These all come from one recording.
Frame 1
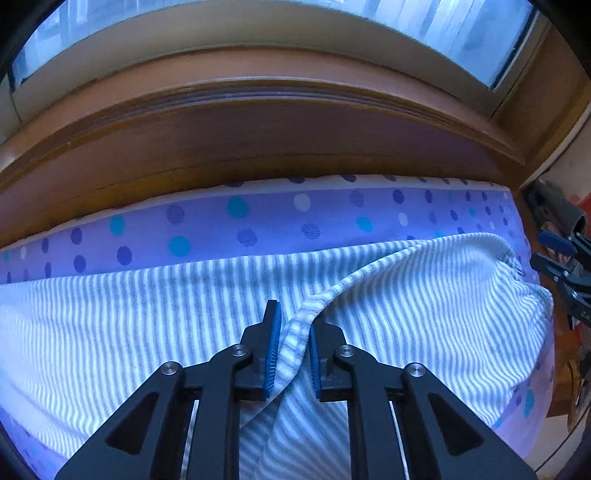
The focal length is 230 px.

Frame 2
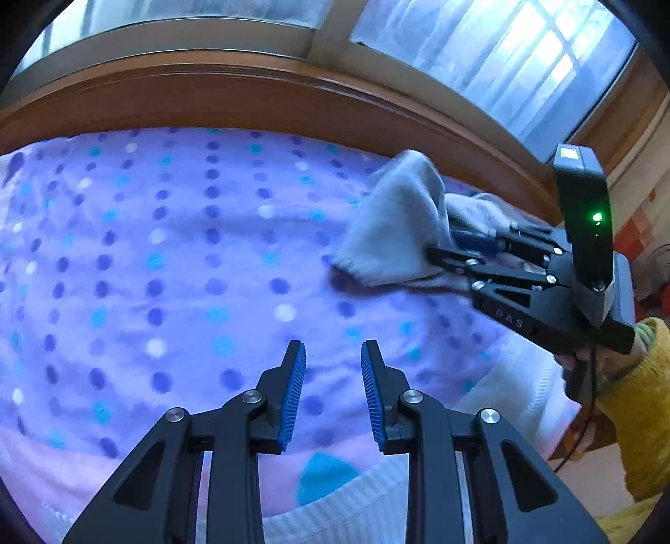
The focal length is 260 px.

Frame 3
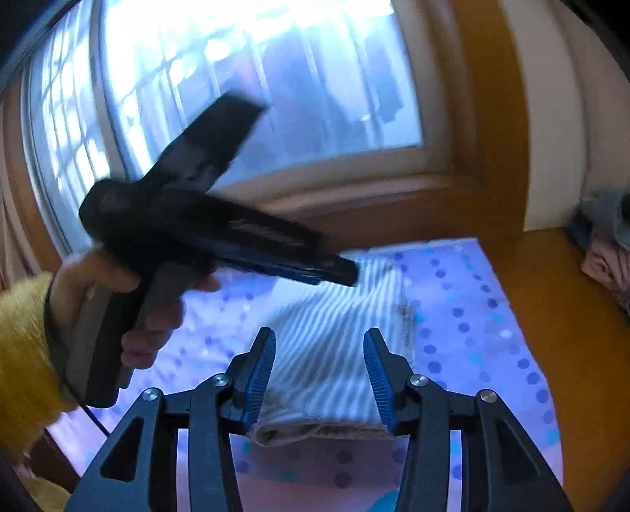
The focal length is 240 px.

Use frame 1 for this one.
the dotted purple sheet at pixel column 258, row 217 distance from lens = 15.0 cm
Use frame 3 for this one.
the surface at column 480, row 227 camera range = 30.0 cm
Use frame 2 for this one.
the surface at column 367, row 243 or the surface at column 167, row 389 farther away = the surface at column 367, row 243
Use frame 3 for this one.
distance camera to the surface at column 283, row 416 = 11.3 cm
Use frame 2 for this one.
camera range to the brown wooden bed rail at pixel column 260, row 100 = 21.8 cm
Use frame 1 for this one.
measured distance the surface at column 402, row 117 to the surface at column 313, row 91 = 7.8 cm
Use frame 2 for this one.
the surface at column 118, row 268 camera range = 12.9 cm
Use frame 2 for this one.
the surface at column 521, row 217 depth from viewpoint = 45.9 cm
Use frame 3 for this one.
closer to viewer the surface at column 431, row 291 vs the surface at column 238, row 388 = the surface at column 238, row 388
